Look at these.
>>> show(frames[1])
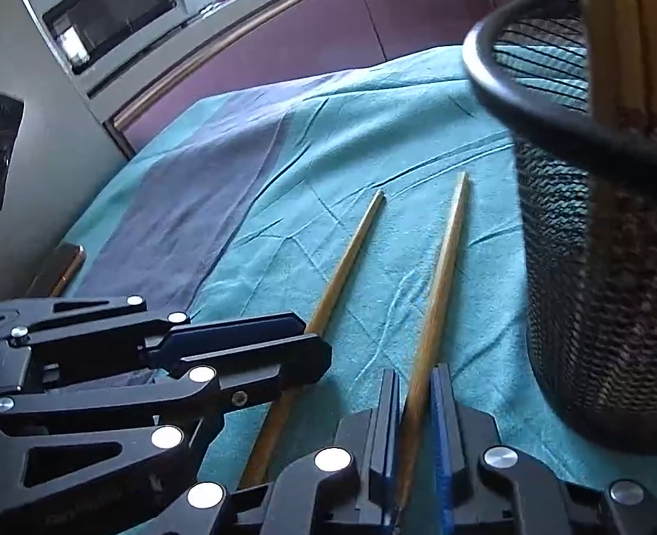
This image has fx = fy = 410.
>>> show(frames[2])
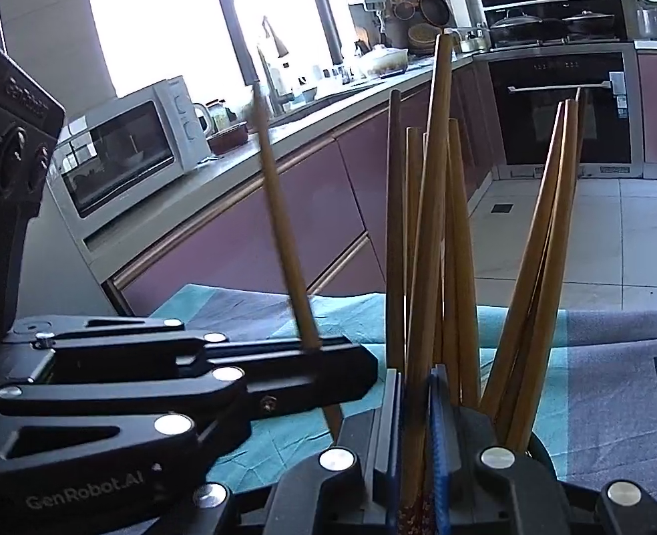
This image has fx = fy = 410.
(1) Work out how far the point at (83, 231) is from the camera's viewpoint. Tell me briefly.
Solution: The point at (83, 231) sits about 30.5 inches away.
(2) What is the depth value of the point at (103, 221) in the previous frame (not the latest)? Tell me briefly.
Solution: The point at (103, 221) in the previous frame (not the latest) sits about 13.8 inches away.
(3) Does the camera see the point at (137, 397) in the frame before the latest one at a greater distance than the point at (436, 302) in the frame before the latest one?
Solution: Nope.
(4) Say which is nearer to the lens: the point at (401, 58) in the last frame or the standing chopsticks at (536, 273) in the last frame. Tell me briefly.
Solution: The standing chopsticks at (536, 273) in the last frame sits closer.
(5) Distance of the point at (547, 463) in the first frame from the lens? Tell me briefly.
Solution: Depth: 3.6 inches.
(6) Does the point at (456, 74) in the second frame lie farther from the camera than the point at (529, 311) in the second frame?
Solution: Yep.
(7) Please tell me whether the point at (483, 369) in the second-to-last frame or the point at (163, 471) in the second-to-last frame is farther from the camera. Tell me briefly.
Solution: The point at (483, 369) in the second-to-last frame is farther.
